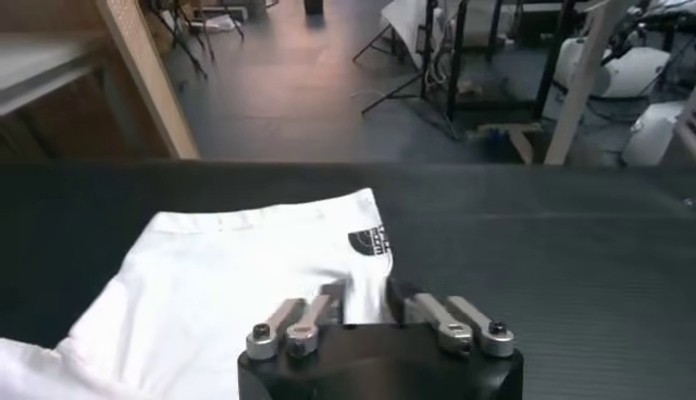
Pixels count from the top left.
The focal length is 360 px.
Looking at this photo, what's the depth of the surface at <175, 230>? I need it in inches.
10.7 in
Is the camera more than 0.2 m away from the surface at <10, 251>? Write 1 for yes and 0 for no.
1
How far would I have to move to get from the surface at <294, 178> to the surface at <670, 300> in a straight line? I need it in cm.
25.2 cm
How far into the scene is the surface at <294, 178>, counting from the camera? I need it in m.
0.291 m
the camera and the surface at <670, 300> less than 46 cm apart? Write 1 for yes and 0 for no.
1
